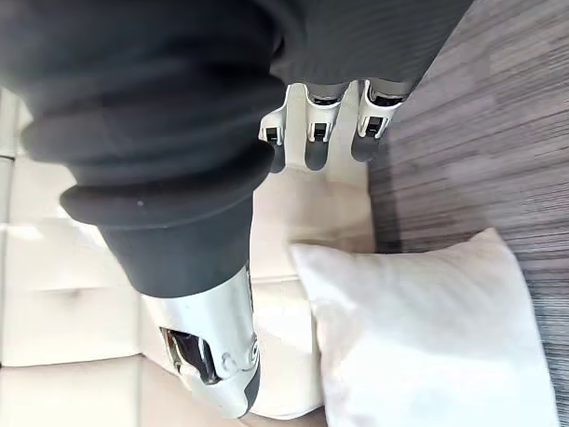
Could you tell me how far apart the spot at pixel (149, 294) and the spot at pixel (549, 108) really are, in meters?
0.684 m or so.
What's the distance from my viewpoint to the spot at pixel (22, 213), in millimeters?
About 790 mm.
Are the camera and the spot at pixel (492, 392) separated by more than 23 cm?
Yes.
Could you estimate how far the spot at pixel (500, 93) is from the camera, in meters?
Maybe 0.555 m.
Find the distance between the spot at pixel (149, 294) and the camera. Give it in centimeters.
It's about 6.5 cm away.
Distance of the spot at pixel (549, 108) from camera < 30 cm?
No.
